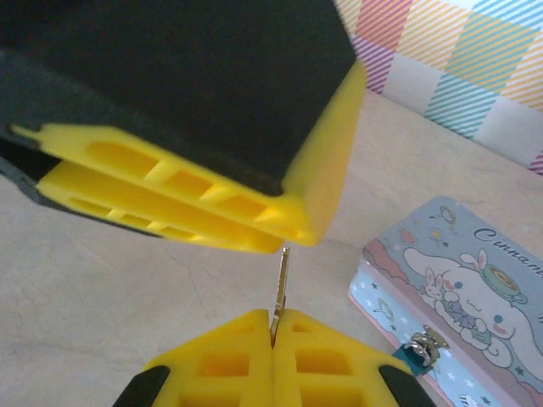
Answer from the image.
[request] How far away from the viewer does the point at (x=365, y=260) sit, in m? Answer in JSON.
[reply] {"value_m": 0.285}
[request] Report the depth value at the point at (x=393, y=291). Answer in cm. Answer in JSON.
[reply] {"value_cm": 27.0}
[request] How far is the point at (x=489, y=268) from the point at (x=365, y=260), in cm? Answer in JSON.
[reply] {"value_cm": 10.7}
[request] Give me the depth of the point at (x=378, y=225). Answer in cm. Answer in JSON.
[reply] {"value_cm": 40.6}
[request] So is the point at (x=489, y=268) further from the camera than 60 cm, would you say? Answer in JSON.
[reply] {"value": false}
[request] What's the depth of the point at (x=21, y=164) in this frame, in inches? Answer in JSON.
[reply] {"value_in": 2.5}
